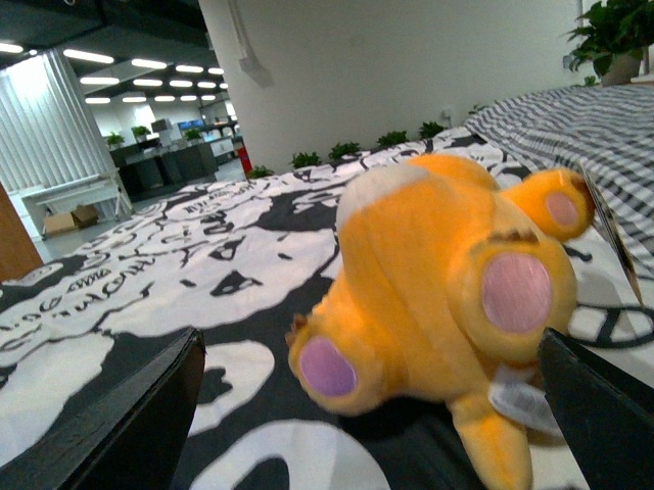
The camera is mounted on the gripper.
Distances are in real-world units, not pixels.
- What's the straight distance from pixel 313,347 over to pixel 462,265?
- Approx. 76 millimeters.
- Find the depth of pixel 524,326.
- Approx. 150 millimeters.
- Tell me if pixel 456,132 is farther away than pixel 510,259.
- Yep.
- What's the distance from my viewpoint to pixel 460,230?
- Approx. 179 millimeters.
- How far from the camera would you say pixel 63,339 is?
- Approx. 465 millimeters.
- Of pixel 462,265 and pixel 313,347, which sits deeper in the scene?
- Pixel 313,347.
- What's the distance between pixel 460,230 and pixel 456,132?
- Approx. 1183 millimeters.
